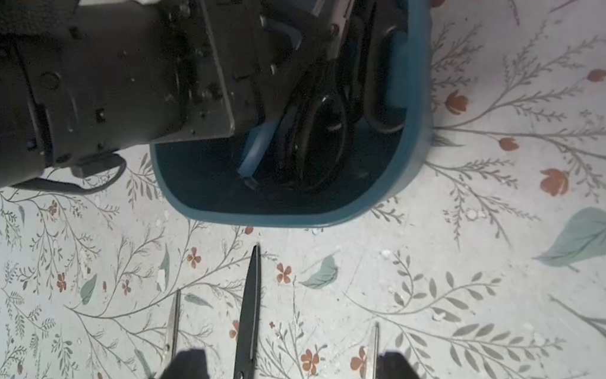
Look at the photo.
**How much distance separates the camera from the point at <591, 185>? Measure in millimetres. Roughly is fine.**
Roughly 179mm.

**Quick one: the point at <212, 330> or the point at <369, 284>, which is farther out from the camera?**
The point at <212, 330>.

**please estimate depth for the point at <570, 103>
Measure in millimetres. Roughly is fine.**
Roughly 183mm.

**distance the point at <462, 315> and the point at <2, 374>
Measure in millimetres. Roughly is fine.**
Roughly 517mm.

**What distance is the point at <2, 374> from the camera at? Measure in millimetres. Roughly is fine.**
Roughly 464mm.

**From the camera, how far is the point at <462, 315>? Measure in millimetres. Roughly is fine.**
Roughly 205mm.

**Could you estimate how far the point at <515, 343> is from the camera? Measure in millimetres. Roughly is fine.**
Roughly 193mm.

